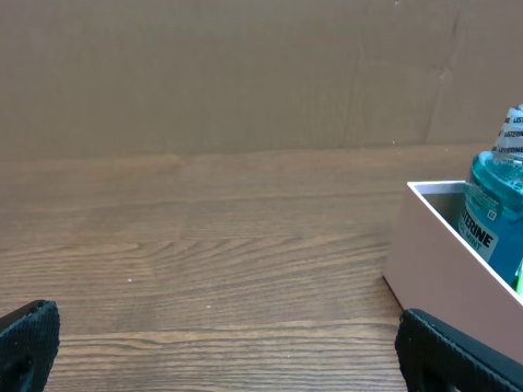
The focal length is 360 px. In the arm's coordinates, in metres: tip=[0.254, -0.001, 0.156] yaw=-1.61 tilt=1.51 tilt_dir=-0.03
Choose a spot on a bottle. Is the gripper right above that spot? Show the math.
Bottle: at (508, 211)
Spot straight below the gripper: below the picture
Gap right in the picture ≈ 0.181 m
Gap up in the picture ≈ 0.128 m
Picture right, in the arm's axes = (cos(yaw), sin(yaw)) = (cos(-1.61), sin(-1.61)) = (-0.039, -0.999)
Picture up, in the arm's axes = (-sin(yaw), cos(yaw)) = (0.999, -0.039)
Move = gap right × picture right + gap up × picture up = 0.181 × (-0.039, -0.999) + 0.128 × (0.999, -0.039) = (0.121, -0.186) m
Goal = tip + move = (0.254, -0.001) + (0.121, -0.186) = (0.375, -0.187) m
Length of the move = √(0.121² + (-0.186)²) = 0.222 m
Lined up (within 0.02 m)? 0.222 ≥ 0.02, so no
